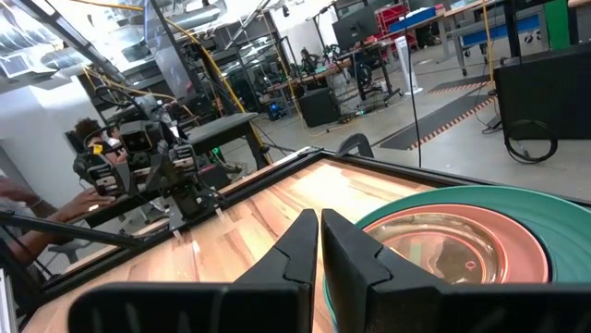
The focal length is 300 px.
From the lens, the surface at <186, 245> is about 0.62 meters away.
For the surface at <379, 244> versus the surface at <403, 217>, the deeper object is the surface at <403, 217>.
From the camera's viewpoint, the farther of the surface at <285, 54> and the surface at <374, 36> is the surface at <285, 54>.
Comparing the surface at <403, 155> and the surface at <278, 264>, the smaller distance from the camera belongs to the surface at <278, 264>.
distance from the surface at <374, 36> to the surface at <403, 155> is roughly 2.08 meters
